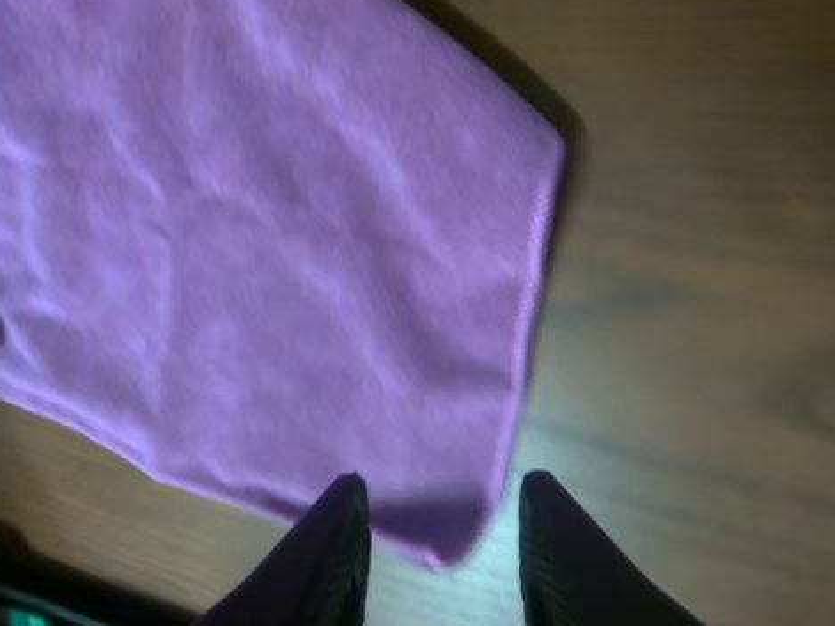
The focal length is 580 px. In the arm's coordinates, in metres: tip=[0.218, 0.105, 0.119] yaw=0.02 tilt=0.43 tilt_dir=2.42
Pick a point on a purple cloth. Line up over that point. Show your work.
Purple cloth: pixel (273, 171)
Spot straight below the gripper: (551, 349)
Offset right in the picture ≈ -0.120 m
Offset up in the picture ≈ 0.069 m
Picture right, in the arm's axes = (cos(yaw), sin(yaw)) = (cos(0.02), sin(0.02)) = (1.000, 0.020)
Picture up, in the arm's axes = (-sin(yaw), cos(yaw)) = (-0.020, 1.000)
Move = offset right × picture right + offset up × picture up = -0.120 × (1.000, 0.020) + 0.069 × (-0.020, 1.000) = (-0.121, 0.067) m
Goal = tip + move = (0.218, 0.105) + (-0.121, 0.067) = (0.097, 0.172) m
Distance to move = √((-0.121)² + 0.067²) = 0.138 m
Lined up already (within 0.02 m)? 0.138 ≥ 0.02, so no
